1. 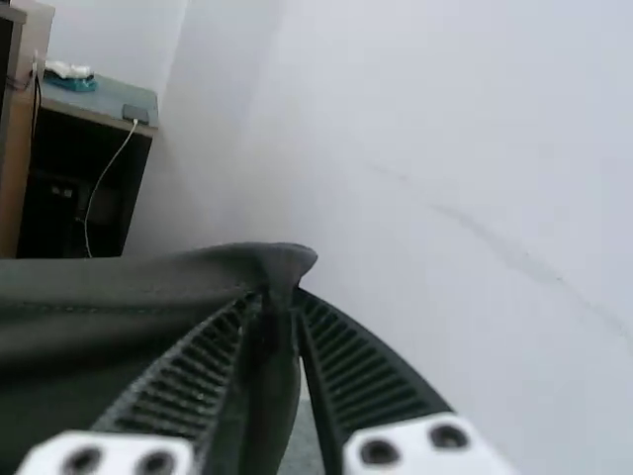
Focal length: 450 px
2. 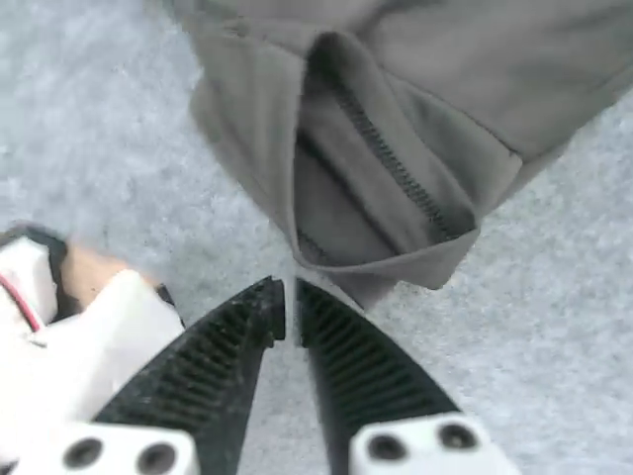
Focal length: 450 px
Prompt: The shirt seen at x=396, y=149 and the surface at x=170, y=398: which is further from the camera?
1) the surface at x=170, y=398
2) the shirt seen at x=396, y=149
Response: 2

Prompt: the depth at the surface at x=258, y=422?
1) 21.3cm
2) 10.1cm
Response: 1

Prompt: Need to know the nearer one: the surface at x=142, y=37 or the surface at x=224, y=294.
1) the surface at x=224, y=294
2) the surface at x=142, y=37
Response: 2

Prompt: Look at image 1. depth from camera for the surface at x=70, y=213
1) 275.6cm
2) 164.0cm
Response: 2

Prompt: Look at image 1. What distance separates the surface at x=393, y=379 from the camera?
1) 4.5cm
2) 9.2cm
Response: 2

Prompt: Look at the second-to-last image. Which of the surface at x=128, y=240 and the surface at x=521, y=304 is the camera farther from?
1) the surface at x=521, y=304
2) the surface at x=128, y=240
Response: 2

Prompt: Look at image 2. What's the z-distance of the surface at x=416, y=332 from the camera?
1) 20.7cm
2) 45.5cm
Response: 1

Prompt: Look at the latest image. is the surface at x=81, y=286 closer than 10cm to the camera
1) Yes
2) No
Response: 2

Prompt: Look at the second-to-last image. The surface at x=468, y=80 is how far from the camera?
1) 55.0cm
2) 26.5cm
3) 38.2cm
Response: 1

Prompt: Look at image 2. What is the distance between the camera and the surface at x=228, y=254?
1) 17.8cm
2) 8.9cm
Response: 1

